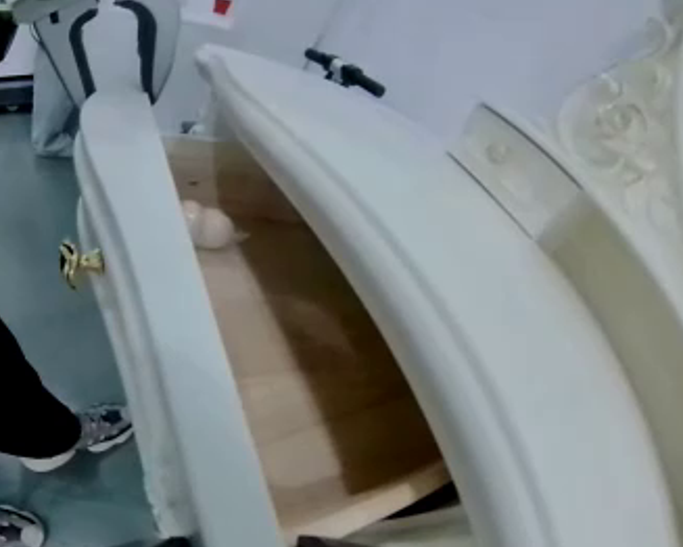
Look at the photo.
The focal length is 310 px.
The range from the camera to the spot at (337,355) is 0.267m.
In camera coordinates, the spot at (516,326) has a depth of 0.154m.
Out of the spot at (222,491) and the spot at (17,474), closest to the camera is the spot at (222,491).
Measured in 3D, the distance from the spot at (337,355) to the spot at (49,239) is 1.233m.
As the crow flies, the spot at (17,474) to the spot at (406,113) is 1.180m.
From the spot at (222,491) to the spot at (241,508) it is 0.008m.
